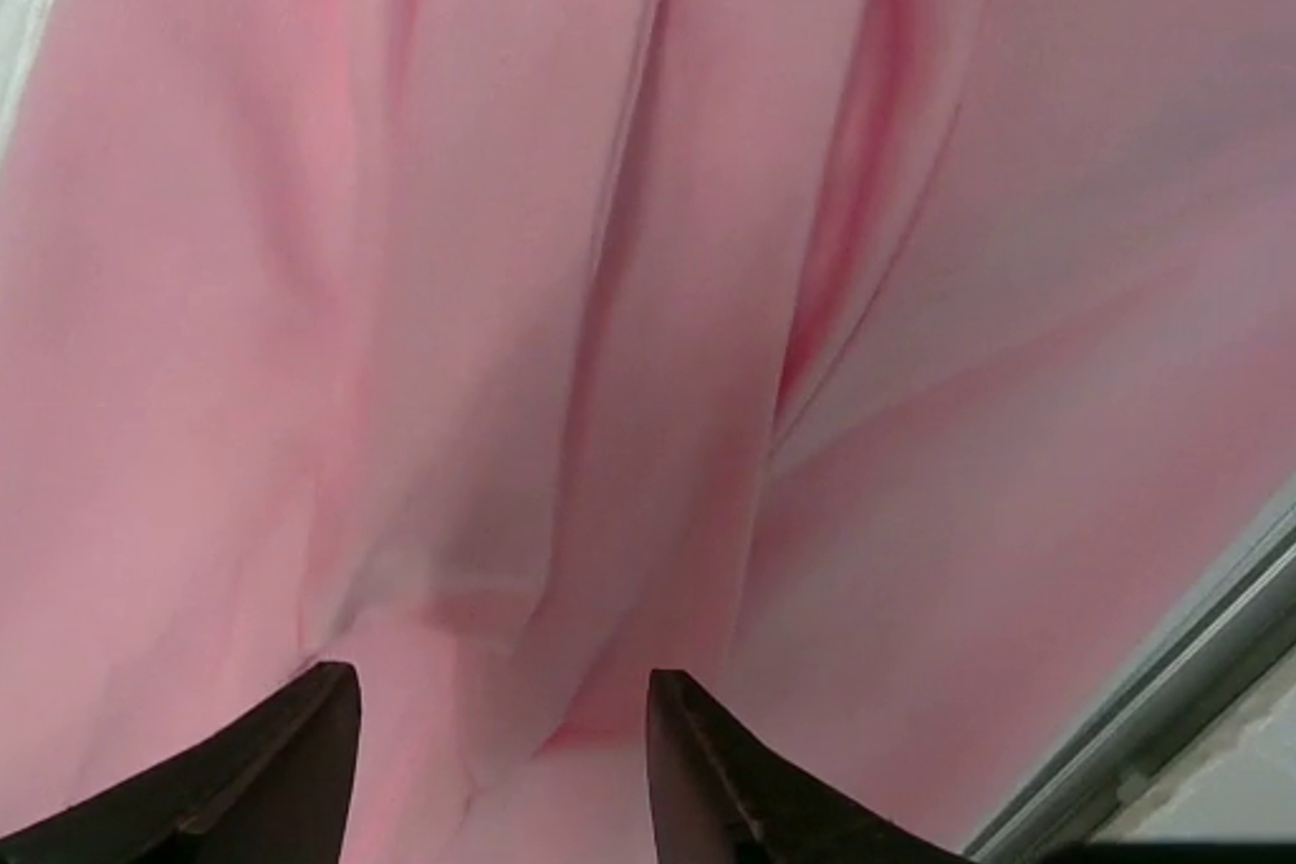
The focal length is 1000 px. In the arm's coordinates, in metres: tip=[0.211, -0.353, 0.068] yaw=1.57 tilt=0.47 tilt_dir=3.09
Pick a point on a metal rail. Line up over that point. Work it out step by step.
Metal rail: pixel (1208, 620)
Where the gripper would land: (499, 601)
Offset right in the image: about 0.149 m
Offset up in the image: about -0.018 m
Image right, in the arm's axes = (cos(yaw), sin(yaw)) = (cos(1.57), sin(1.57)) = (0.001, 1.000)
Image up, in the arm's axes = (-sin(yaw), cos(yaw)) = (-1.000, 0.001)
Move = offset right * image right + offset up * image up = 0.149 * (0.001, 1.000) + (-0.018) * (-1.000, 0.001) = (0.018, 0.149) m
New position = tip + move = (0.211, -0.353) + (0.018, 0.149) = (0.229, -0.204) m
Distance to move = sqrt(0.018^2 + 0.149^2) = 0.150 m
Lined up to begin with (within 0.02 m)? 0.150 >= 0.02, so no
